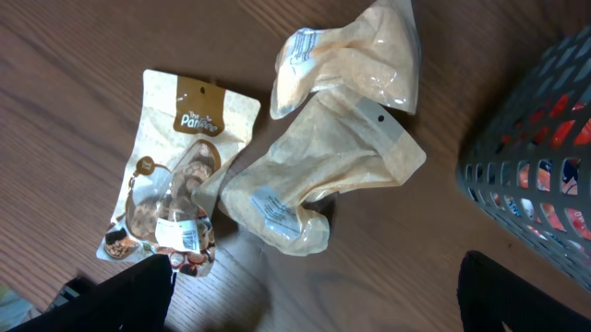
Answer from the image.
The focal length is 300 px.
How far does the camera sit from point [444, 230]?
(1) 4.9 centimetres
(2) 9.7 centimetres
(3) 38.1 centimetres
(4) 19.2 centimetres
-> 3
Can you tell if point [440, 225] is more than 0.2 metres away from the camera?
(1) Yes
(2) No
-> 1
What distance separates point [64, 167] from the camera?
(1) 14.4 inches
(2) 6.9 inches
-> 1
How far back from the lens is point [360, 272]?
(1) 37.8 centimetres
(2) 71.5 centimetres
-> 1
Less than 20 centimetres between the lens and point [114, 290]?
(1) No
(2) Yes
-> 2
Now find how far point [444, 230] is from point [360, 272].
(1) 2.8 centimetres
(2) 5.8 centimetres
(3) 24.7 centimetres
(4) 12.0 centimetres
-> 4
